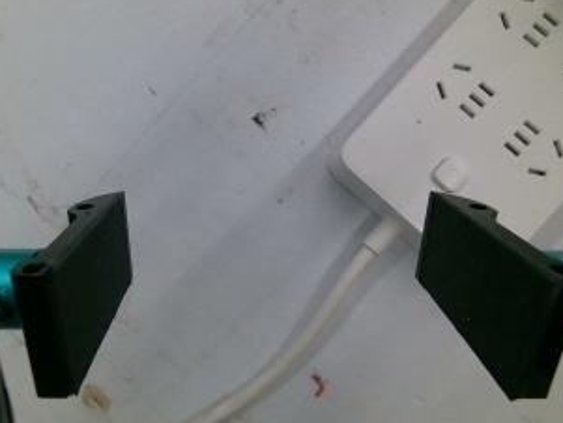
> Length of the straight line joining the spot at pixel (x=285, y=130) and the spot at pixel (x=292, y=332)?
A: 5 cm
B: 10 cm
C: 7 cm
B
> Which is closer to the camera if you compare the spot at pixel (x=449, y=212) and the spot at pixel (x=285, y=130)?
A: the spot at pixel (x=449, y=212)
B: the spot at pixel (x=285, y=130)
A
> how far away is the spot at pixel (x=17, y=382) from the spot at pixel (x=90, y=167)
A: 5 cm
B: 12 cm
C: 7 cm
B
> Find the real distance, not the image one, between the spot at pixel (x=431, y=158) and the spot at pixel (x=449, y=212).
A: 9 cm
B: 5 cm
A
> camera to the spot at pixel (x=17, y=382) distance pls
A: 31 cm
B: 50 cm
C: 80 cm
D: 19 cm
D
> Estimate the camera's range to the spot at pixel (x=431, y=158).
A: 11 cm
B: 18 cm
B
